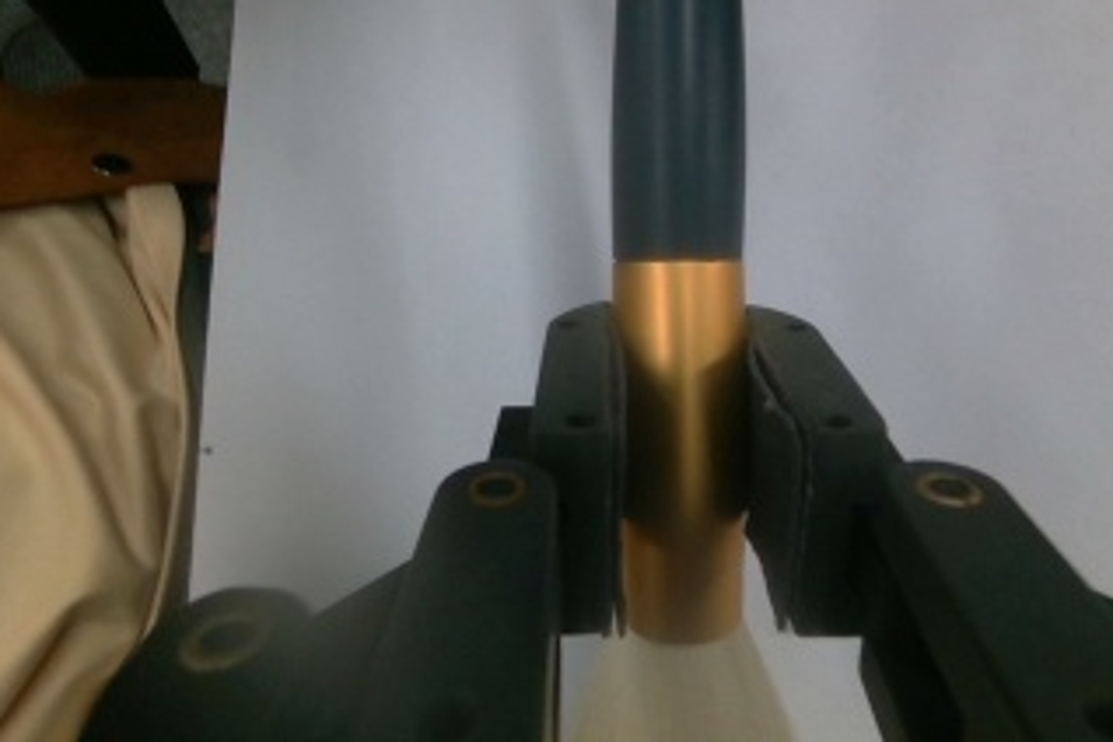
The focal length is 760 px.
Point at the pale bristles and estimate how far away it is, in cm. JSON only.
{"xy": [673, 691], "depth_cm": 14.1}
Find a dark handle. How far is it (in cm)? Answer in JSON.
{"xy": [677, 75], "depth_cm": 7.7}
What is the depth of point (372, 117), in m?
0.21
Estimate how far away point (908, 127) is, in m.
0.19
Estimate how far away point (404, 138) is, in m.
0.21
